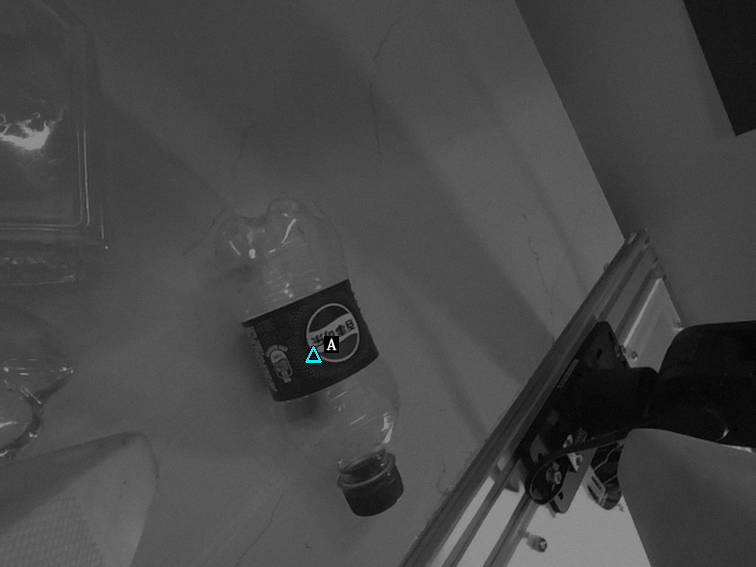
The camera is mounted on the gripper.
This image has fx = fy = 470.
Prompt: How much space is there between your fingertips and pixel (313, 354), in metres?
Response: 0.116 m

